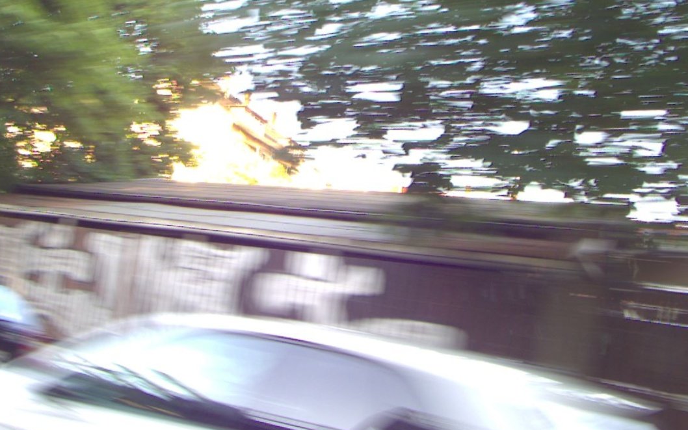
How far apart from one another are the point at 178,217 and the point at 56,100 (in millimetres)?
2754

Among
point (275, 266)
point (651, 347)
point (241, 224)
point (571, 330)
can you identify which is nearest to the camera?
point (571, 330)

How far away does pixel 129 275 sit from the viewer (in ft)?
27.9

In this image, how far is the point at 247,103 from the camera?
4.21 meters

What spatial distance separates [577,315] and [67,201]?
9036 millimetres

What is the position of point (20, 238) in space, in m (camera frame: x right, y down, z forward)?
(-5.04, 0.33, 9.61)

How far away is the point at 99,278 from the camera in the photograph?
28.7ft

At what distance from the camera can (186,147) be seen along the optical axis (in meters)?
18.4

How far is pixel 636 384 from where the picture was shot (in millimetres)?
5708

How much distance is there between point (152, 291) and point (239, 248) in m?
1.39

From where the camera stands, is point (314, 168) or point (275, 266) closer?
point (314, 168)

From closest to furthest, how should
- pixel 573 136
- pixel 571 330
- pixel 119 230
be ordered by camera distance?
pixel 573 136
pixel 571 330
pixel 119 230

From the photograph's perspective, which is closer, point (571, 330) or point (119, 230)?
point (571, 330)

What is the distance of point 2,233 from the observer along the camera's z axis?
9761 mm

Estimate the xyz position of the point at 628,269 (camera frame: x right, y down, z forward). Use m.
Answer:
(5.83, 1.11, 13.77)

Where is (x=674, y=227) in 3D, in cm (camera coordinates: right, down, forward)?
(339, 14, 697)

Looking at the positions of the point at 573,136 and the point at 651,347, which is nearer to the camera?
the point at 573,136

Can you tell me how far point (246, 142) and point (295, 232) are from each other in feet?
12.7

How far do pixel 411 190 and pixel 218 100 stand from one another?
1609 millimetres

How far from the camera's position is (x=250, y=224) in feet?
27.8

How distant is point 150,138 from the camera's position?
19513 mm

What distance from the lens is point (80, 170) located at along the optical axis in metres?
13.8

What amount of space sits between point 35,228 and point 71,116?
2051mm
